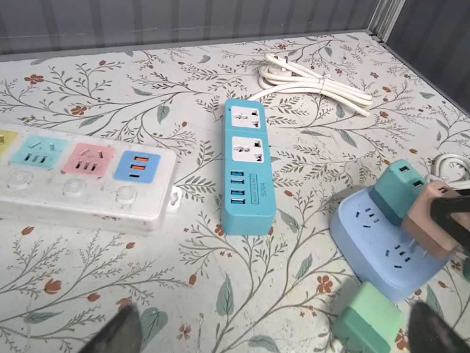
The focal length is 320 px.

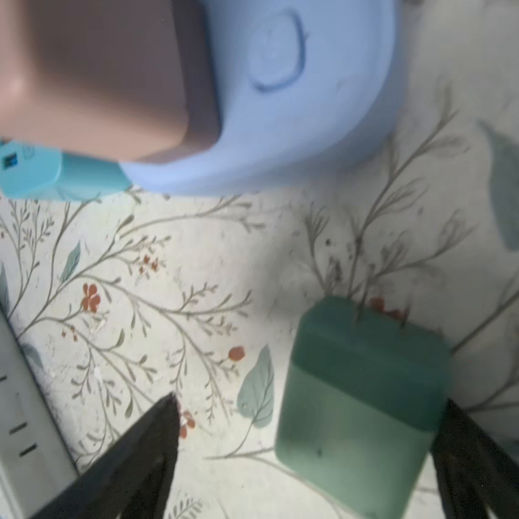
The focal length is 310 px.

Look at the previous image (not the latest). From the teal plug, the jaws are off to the left as seen in the photo.
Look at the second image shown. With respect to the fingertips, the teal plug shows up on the left side of the frame.
